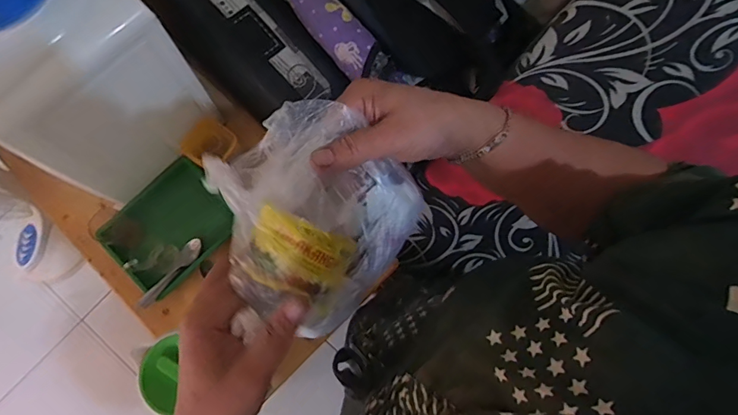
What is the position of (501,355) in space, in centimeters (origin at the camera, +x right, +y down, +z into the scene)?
(7.9, 8.7, 26.4)

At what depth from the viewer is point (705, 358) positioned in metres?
0.198

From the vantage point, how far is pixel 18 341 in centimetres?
120.3

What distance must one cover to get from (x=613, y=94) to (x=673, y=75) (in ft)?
0.311

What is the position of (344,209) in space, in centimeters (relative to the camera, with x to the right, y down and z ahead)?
(-1.8, 0.2, 33.0)

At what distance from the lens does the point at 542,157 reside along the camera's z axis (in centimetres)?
34.8

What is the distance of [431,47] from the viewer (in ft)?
2.850

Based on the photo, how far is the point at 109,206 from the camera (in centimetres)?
97.6

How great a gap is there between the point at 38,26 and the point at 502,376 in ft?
2.487

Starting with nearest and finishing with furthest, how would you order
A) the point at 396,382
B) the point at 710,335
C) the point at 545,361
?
the point at 710,335, the point at 545,361, the point at 396,382

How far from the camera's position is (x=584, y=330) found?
0.243 metres

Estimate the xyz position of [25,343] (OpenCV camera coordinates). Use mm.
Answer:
(-930, 369, 1207)

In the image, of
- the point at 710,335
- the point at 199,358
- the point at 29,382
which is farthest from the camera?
the point at 29,382

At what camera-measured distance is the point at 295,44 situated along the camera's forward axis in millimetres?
828

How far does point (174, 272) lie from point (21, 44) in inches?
19.04

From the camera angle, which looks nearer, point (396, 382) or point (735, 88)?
point (396, 382)

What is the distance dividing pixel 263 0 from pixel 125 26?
0.248m

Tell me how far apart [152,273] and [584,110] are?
91.0 centimetres

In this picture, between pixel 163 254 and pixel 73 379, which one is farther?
pixel 73 379

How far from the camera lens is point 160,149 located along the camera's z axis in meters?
0.940

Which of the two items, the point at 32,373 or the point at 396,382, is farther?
the point at 32,373

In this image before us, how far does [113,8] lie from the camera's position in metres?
0.672

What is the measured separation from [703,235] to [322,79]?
2.339ft
